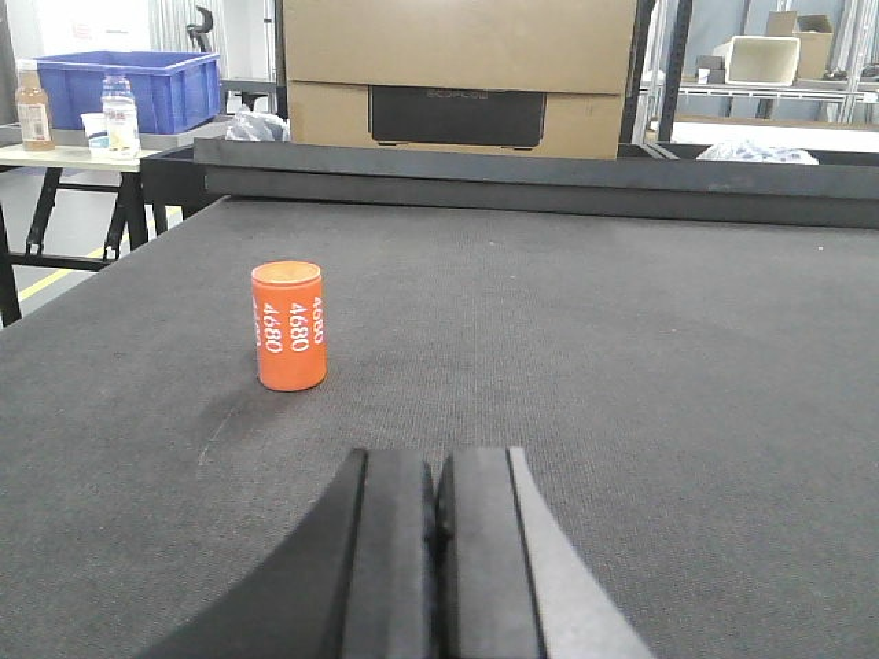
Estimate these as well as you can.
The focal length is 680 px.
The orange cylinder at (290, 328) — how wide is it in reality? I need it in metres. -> My estimate is 0.046m.
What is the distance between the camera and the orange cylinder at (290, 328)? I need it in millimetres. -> I'd say 447mm.
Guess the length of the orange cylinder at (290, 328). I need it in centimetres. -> My estimate is 8.9cm.
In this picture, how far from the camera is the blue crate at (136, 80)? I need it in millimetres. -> Its depth is about 1492mm.
